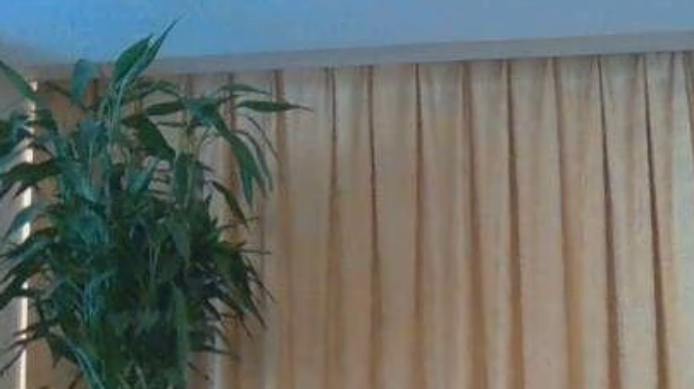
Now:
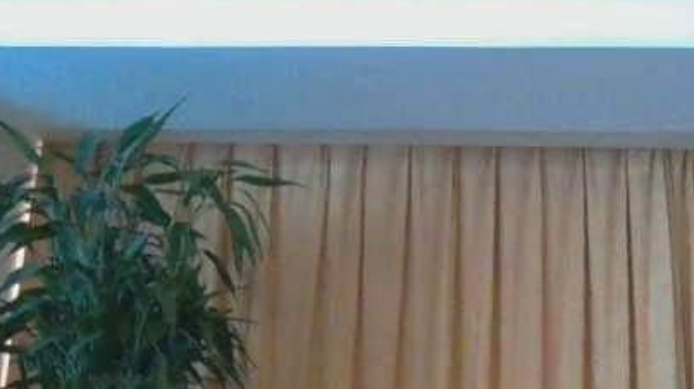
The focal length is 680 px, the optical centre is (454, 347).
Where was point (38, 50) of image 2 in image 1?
out of view
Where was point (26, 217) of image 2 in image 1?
[29, 155]
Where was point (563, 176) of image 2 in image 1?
[579, 86]
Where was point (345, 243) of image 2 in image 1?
[355, 170]
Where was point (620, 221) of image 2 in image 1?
[640, 131]
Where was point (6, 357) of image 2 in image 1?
[23, 300]
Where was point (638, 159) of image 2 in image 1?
[657, 63]
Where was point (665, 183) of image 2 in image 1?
[686, 87]
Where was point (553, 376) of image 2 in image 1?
[576, 296]
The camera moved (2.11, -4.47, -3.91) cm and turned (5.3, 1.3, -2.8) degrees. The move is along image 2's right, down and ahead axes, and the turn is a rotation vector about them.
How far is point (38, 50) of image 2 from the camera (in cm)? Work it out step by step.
Same point in image 1: out of view, so can't triangulate
Depth by eye ≈ 198.5 cm
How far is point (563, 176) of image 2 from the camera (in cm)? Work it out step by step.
Same point in image 1: (579, 86)
Lens distortion: small
With the camera's turn undone = (579, 86) rotated by (-5.3, -1.3, 2.8) degrees = (570, 162)
Disparity in y = 162 - 176 = -14 px
Pixels from centre = 162 - 347 = -185 px
Depth = (focal length × move down - pixels from centre × move ahead) / disparity = (680 × (-4.47) - (-185) × (-3.91)) / (-14) = (-3039.6 - 723.35) / (-14) = -3762.95 / (-14) = 268.8 cm
